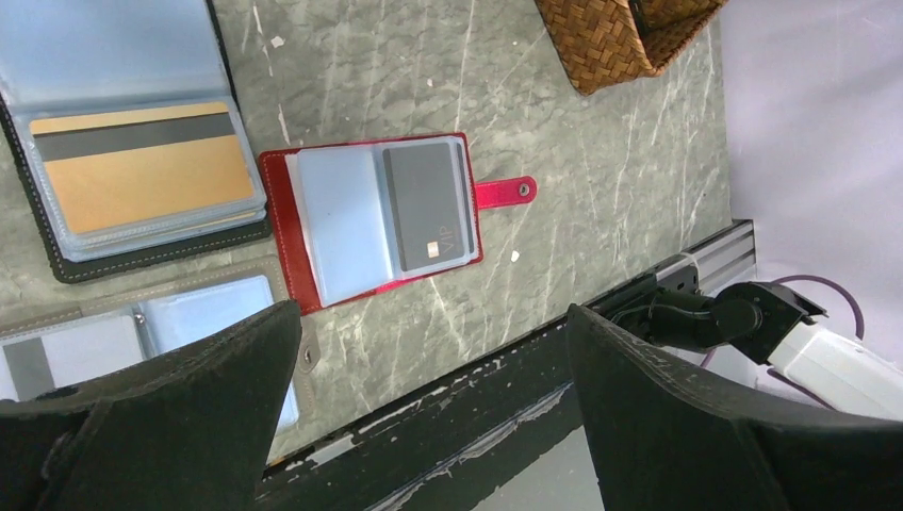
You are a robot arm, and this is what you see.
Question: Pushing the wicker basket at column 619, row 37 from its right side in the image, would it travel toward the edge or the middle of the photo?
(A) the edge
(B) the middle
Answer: (B)

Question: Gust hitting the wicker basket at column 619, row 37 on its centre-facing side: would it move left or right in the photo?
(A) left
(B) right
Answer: (B)

